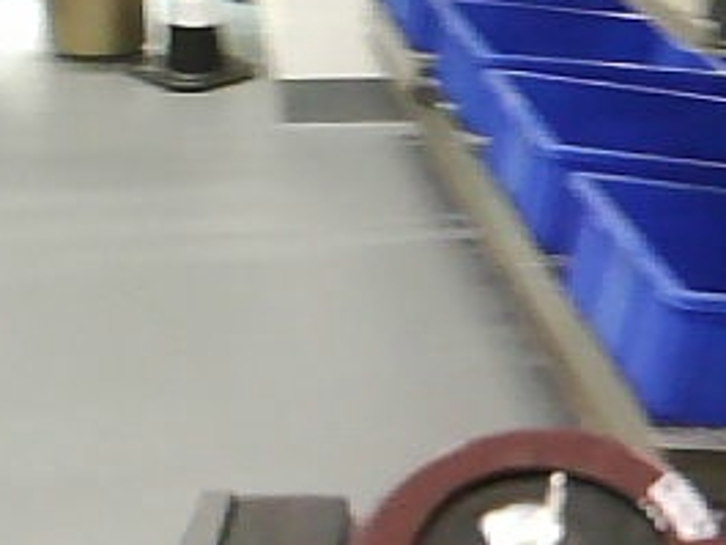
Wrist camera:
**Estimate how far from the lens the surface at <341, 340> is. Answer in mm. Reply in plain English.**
The surface at <341, 340> is at a depth of 2296 millimetres.

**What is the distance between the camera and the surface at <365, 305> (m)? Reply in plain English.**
The surface at <365, 305> appears at a camera distance of 2.398 metres.

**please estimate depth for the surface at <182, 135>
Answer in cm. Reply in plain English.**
Looking through the camera, the surface at <182, 135> is about 310.9 centimetres away.

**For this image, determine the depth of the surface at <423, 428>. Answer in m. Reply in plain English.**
The surface at <423, 428> has a depth from the camera of 2.067 metres.

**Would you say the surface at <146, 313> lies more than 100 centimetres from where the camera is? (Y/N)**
Y

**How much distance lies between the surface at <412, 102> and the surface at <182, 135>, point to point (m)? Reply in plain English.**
The distance from the surface at <412, 102> to the surface at <182, 135> is 0.769 metres.

